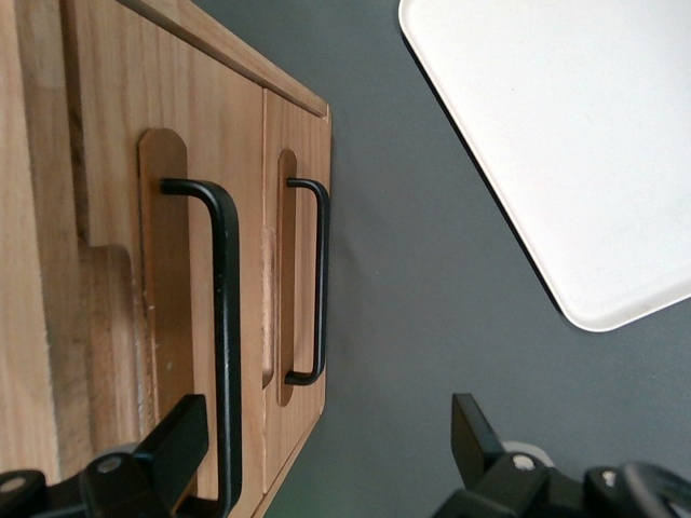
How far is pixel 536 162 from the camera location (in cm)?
39.6

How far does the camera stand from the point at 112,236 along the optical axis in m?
0.161

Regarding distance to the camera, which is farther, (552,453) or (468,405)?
(552,453)

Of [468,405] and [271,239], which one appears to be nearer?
[468,405]

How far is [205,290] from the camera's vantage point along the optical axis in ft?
0.718

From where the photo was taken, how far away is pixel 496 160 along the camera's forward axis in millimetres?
404

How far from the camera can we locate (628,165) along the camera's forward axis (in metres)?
0.379

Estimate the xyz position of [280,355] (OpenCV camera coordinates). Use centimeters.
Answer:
(-5.7, 7.8, 33.7)

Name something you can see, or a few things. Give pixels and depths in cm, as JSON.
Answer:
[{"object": "cream tray", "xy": [561, 140], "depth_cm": 38.9}]

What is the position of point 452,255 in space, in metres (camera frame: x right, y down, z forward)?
(0.106, -0.004, 0.431)

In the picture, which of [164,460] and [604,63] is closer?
[164,460]

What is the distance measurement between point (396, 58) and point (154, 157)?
31.0 cm

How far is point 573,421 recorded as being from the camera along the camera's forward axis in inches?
16.94

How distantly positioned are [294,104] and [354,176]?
11.6 cm

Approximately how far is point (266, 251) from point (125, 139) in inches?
5.77

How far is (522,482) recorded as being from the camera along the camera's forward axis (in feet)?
0.289

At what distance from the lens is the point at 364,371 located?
47.8cm

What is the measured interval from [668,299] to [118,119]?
46.3cm
